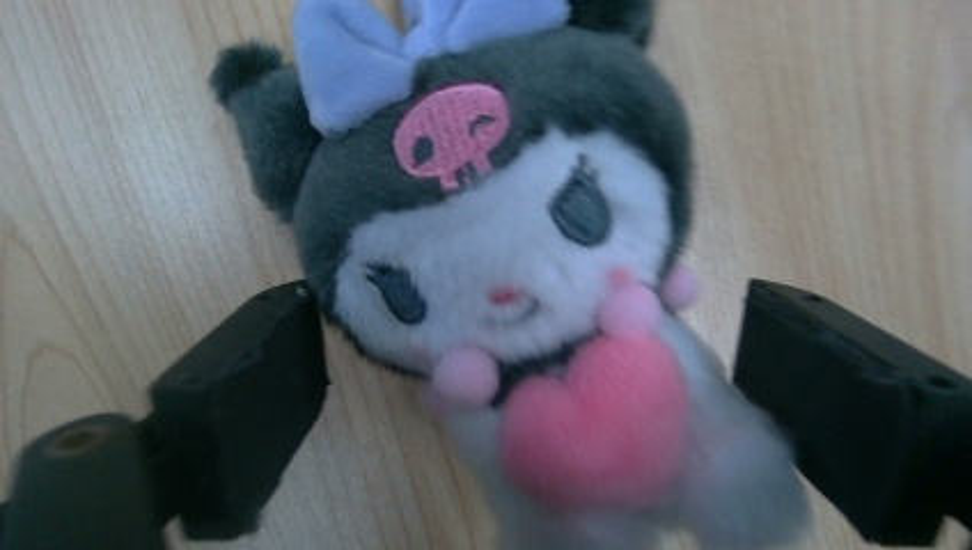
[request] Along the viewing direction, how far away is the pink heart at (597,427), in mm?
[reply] 64 millimeters.
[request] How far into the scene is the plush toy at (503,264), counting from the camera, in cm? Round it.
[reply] 7 centimeters.
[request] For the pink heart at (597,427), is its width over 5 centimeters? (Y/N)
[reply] N.
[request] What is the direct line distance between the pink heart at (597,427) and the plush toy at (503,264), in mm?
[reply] 25 millimeters.
